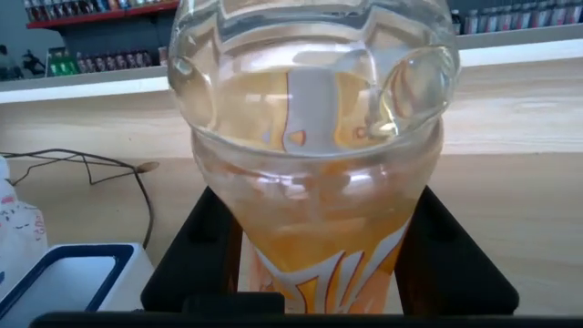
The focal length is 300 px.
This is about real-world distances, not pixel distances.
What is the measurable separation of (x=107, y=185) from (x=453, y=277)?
1.953 ft

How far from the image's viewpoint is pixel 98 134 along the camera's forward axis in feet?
2.003

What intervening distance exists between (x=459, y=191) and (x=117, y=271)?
39.4 centimetres

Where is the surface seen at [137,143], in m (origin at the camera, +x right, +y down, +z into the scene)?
(-0.310, -0.043, 0.600)

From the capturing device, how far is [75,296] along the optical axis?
226 mm

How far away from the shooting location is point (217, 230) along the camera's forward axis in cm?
8.7

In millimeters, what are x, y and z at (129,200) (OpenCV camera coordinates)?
(-260, 59, 480)

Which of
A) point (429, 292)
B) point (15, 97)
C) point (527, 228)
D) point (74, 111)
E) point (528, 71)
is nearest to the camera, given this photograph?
point (429, 292)

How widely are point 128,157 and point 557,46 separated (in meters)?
0.681

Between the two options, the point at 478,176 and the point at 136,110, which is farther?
the point at 136,110

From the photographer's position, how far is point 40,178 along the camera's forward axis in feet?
2.013

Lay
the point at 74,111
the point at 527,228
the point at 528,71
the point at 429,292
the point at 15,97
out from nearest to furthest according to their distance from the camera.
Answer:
the point at 429,292
the point at 527,228
the point at 528,71
the point at 15,97
the point at 74,111

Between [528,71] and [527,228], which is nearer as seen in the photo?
[527,228]

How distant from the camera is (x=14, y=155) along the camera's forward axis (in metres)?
0.717

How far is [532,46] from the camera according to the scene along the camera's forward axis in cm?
26.8

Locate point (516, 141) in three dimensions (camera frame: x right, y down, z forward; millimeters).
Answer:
(331, -34, 434)

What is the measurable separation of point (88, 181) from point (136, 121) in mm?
143

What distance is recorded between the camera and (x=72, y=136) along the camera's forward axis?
631mm

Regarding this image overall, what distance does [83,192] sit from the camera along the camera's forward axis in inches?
20.84

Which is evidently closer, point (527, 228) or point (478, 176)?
point (527, 228)

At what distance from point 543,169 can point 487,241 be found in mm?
186

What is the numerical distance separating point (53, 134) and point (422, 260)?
2.599ft

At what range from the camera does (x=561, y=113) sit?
15.84 inches
